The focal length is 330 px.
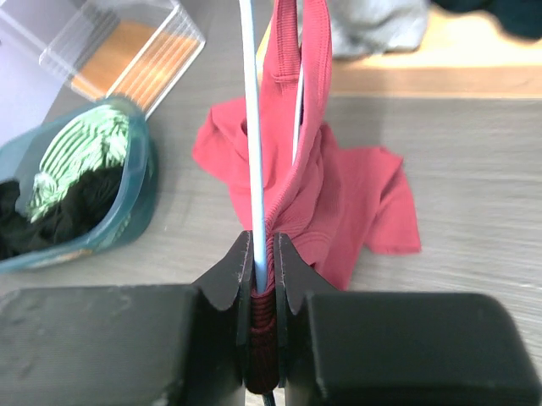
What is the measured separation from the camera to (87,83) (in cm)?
70.0

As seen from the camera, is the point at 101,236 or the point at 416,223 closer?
the point at 416,223

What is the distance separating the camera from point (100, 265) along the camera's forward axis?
0.498 meters

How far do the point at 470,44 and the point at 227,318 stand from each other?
46.2cm

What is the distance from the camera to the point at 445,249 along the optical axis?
32.2 cm

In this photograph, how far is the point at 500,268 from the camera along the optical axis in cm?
29.8

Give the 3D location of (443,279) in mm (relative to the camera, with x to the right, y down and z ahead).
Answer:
(163, 73, 313)

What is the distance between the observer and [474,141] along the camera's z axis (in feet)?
1.148

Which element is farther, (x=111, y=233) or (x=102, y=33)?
(x=102, y=33)

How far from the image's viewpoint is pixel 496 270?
299 mm

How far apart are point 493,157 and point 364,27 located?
0.205 meters

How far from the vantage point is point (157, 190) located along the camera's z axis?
1.677 ft

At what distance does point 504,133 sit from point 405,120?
0.101 meters

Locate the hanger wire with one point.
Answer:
[251,126]

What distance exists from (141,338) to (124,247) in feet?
1.668

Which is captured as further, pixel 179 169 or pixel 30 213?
pixel 30 213

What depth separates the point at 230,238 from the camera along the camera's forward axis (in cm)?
42.5

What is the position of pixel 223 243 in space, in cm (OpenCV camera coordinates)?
(-6.3, 5.2, 42.6)
